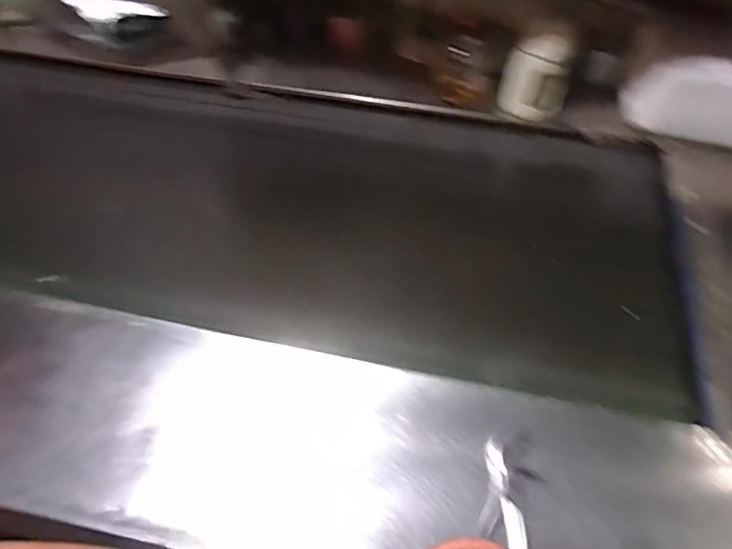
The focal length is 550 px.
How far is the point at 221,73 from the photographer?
99.6 cm

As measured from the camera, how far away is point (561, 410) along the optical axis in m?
0.578

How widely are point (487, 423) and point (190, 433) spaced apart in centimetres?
31.5

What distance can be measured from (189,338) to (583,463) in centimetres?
44.4

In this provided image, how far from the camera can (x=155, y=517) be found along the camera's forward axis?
53.7 centimetres

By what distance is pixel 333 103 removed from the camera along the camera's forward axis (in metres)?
0.904

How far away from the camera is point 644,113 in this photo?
858 mm

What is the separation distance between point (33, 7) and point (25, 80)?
0.183 metres

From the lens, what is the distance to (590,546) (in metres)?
0.506

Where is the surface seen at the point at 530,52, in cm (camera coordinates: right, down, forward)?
(24.8, -33.6, 82.5)

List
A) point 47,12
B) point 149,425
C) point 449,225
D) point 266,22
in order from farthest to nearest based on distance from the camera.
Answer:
point 47,12 > point 266,22 > point 449,225 > point 149,425

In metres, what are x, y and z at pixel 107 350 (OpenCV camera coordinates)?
(-0.291, 0.085, 0.617)

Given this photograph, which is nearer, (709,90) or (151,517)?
(151,517)

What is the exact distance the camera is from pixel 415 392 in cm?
58.8

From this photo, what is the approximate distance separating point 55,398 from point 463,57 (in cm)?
73.3

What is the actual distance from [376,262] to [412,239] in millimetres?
64

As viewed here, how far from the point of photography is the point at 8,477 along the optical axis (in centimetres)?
54.0

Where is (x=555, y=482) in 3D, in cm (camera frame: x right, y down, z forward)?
(18.7, 20.7, 54.2)

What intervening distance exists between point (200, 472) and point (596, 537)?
0.391 metres

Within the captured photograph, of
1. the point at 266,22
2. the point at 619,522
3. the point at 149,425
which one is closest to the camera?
the point at 619,522

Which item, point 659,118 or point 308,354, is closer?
point 308,354

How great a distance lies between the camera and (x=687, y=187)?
81.4 cm
